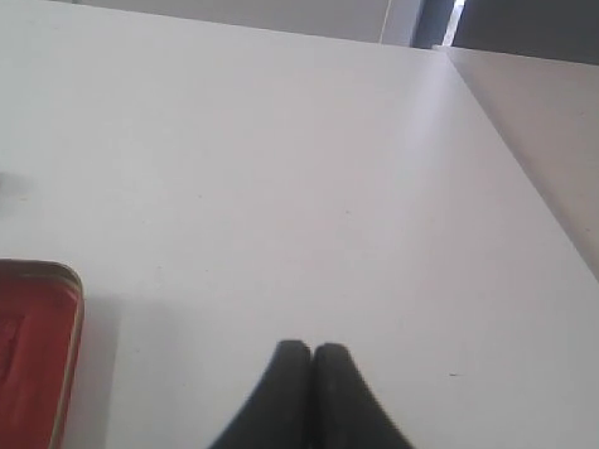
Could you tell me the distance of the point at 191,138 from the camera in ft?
1.641

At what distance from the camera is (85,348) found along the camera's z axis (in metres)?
0.320

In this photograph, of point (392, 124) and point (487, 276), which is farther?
point (392, 124)

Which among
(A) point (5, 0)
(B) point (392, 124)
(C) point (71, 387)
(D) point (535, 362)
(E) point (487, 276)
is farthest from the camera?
(A) point (5, 0)

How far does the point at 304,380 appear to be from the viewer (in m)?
0.099

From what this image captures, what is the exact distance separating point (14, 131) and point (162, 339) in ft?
0.789

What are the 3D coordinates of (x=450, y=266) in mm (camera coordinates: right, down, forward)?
(100, 28, 409)

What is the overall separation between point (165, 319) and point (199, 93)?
0.925 ft

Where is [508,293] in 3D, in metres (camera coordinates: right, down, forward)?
(0.134, 0.044, 0.396)

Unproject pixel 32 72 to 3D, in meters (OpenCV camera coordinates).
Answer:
(-0.235, -0.134, 0.556)

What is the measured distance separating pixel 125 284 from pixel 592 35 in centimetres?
85.3

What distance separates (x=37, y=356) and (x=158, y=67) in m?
0.365

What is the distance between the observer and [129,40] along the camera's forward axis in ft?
2.103

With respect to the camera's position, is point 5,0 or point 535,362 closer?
point 535,362

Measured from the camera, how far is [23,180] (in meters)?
0.427

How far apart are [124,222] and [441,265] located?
8.24 inches

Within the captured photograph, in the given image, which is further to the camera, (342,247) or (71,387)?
(342,247)

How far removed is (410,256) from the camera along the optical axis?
413 mm

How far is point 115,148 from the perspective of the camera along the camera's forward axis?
474 mm

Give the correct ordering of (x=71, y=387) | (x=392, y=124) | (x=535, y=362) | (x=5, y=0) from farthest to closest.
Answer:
1. (x=5, y=0)
2. (x=392, y=124)
3. (x=535, y=362)
4. (x=71, y=387)

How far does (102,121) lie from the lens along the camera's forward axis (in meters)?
0.503

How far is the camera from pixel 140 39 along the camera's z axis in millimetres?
648

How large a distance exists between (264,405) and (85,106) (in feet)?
1.577
